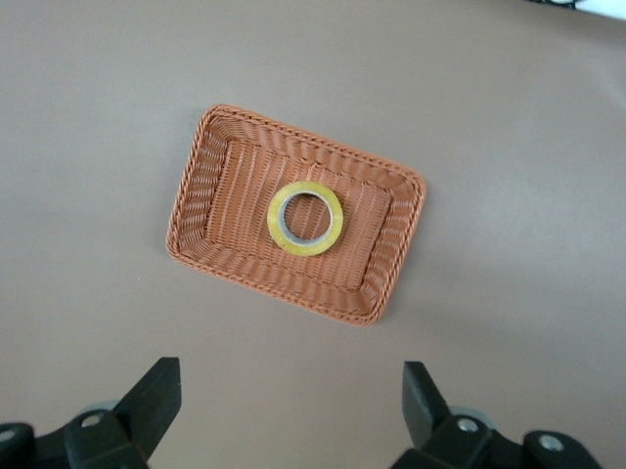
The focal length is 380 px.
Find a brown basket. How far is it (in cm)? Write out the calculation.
Position in the image: (246, 155)
Edges: (183, 176), (405, 255)
Span in pixels = √((405 − 183)² + (255 − 176)²) = 236 px
Real span ≈ 34.3 cm
Distance = focal length × real span / span in pixels = 380 × 34.3 / 236 = 55.2 cm
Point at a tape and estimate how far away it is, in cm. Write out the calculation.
Position in the image: (298, 246)
Edges: (267, 218), (342, 218)
Span in pixels = 342 − 267 = 75 px
Real span ≈ 11.2 cm
Distance = focal length × real span / span in pixels = 380 × 11.2 / 75 = 56.7 cm
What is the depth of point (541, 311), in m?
0.619
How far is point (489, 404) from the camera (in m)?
0.640
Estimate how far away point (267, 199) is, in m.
0.610
